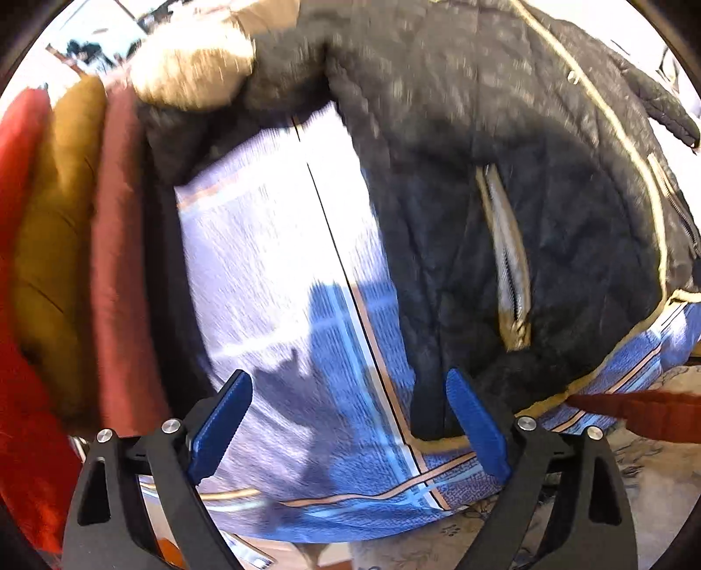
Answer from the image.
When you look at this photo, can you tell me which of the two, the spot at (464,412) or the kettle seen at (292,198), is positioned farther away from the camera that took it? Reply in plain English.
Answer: The camera can't see the kettle from here.
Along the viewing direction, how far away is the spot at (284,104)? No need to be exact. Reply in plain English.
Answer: The spot at (284,104) appears at a camera distance of 176 millimetres.
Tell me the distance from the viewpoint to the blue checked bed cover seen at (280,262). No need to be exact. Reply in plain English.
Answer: The camera is separated from the blue checked bed cover seen at (280,262) by 195 millimetres.
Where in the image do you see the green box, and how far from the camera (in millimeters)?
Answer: I can't spot any green box.
